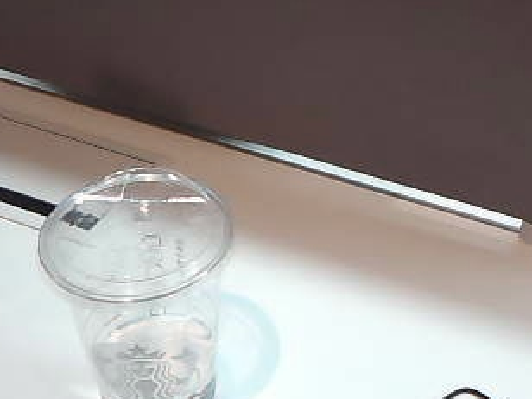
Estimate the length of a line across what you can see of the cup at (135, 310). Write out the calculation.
Actual size: about 7.7 cm
Edge pixels: (80, 335), (219, 274)
Size in pixels = sqrt((219 - 80)^2 + (335 - 274)^2) = 152 px
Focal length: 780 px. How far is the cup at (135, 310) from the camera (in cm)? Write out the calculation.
Distance from the camera = focal length * actual size / size in pixels = 780 * 7.7 / 152 = 39.5 cm
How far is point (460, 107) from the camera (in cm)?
56.1
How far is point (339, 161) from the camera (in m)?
0.642
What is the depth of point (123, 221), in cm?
39.7
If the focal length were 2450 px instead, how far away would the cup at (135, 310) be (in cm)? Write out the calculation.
Distance from the camera = focal length * actual size / size in pixels = 2450 * 7.7 / 152 = 124.1 cm
